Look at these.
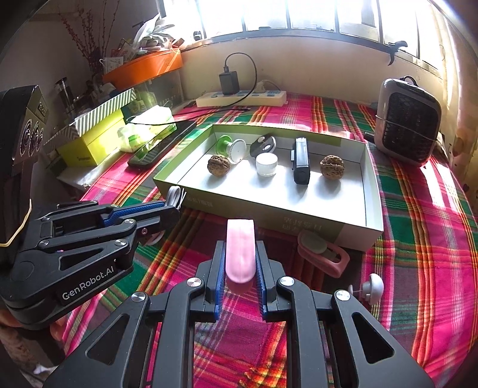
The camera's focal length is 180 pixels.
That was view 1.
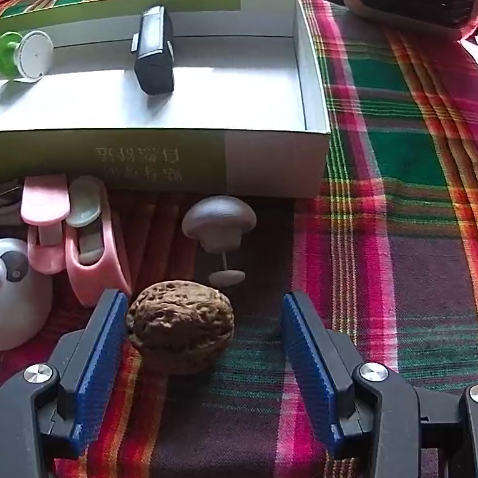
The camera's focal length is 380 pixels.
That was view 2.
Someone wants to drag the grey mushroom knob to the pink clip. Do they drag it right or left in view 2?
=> Left.
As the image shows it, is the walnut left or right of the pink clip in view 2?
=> Right.
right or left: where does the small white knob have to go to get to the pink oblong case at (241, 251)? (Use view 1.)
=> Left.
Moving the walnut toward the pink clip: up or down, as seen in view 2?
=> Up.
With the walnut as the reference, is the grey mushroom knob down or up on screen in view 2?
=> Up.
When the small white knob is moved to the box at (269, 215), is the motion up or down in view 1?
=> Up.
